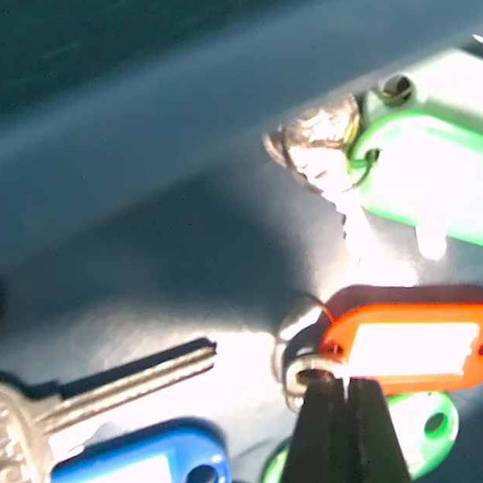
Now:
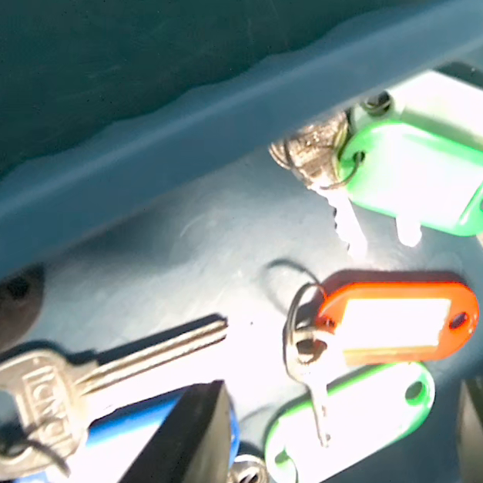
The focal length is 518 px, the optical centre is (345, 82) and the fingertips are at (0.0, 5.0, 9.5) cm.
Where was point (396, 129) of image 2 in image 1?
[417, 121]
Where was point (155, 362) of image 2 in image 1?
[130, 395]
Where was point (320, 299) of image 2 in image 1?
[325, 322]
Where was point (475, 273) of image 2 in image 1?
out of view
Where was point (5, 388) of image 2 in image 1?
out of view
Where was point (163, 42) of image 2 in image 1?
[133, 15]
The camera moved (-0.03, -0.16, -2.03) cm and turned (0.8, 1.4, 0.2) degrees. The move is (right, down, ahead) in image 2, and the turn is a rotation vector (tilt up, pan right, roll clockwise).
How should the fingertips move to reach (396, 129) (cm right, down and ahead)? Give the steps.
Same point in image 1: (417, 121)
Lens distortion: small
Corrected for the turn = (417, 121) rotated by (-0.8, -1.4, -0.2) degrees = (404, 128)
Disparity in x = 404 − 396 = 8 px, too small to triangulate
Depth by eye ≈ 12.0 cm
Right of the camera = (x − centre x) × depth / focal length = (396 − 345) × 12.0 / 518 = 1.2 cm
Down from the camera = (y − centre y) × depth / focal length = (129 − 82) × 12.0 / 518 = 1.1 cm
From the fingertips = (right, down, depth) − fingertips = (1.2, 1.1, 12.0) − (0.0, 5.0, 9.5) = (1.2, -3.9, 2.5) cm
Between the fingers? no
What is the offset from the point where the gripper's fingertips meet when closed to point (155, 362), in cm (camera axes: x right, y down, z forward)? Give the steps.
Same point in image 1: (130, 395)
Lens distortion: small
Corrected for the turn = (130, 395) rotated by (-0.8, -1.4, -0.2) degrees = (114, 409)
Disparity in y = 409 − 362 = 47 px
Pixels from centre = 409 − 82 = 327 px
Depth = (focal length × move down − pixels from centre × move ahead) / disparity = (518 × (-0.16) − 327 × (-2.03)) / 47 = (-82.88 − (-663.81)) / 47 = 580.93 / 47 = 12.4 cm
Right of the camera ≈ -4.5 cm
Down from the camera ≈ 6.3 cm
From the fingertips = (right, down, depth) − fingertips = (-4.5, 6.3, 12.4) − (0.0, 5.0, 9.5) = (-4.5, 1.3, 2.9) cm
Between the fingers? no
